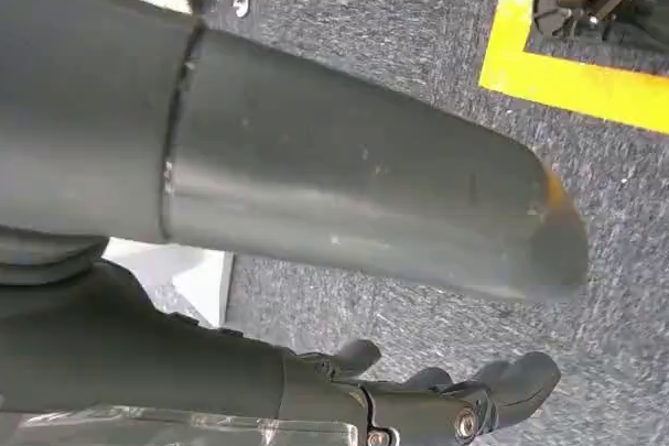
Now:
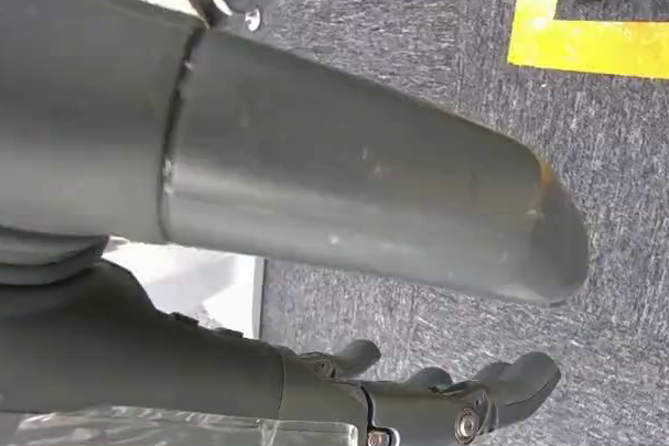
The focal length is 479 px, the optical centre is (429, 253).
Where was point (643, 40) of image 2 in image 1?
[600, 83]
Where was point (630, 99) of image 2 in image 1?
[585, 135]
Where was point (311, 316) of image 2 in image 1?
[276, 302]
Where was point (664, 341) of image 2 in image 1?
[594, 359]
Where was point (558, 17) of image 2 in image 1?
[527, 49]
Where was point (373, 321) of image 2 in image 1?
[335, 312]
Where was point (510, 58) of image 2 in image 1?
[481, 82]
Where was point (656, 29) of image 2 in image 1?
[612, 74]
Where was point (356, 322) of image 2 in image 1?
[319, 312]
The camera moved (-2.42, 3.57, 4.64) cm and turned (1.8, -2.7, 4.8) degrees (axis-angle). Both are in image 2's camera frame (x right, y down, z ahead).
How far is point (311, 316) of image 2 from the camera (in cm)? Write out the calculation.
Match in image 1: (276, 302)
Lens distortion: small
Corrected for the turn = (276, 302) rotated by (-1.8, 2.7, -4.8) degrees = (305, 328)
Shift in y = 328 - 316 = 12 px
Pixels from centre = 328 - 253 = 75 px
Depth = (focal length * move down - pixels from centre * move ahead) / shift = (479 * 3.57 - 75 * 4.64) / 12 = (1710.03 - 348) / 12 = 1362.03 / 12 = 113.5 cm
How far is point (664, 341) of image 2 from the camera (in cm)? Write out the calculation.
Match in image 1: (594, 359)
Lens distortion: small
Corrected for the turn = (594, 359) rotated by (-1.8, 2.7, -4.8) degrees = (630, 361)
Shift in x = 630 - 664 = -34 px
Pixels from centre = 630 - 429 = 201 px
Depth = (focal length * move right - pixels from centre * move ahead) / shift = (479 * (-2.42) - 201 * 4.64) / (-34) = (-1159.18 - 932.64) / (-34) = -2091.82 / (-34) = 61.5 cm
